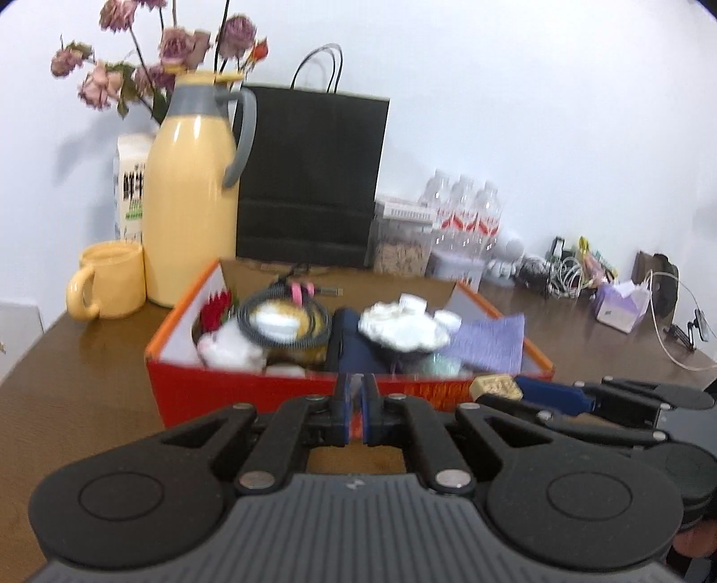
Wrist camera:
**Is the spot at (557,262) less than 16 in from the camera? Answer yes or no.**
No.

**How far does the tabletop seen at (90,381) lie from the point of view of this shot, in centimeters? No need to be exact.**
It's 24 cm away.

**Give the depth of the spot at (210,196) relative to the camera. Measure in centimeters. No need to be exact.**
The spot at (210,196) sits about 37 cm away.

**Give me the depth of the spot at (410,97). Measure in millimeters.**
Looks like 597 mm.

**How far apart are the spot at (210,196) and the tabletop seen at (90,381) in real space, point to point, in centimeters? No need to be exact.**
I'd say 26 cm.

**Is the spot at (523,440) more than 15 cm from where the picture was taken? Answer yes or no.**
No.

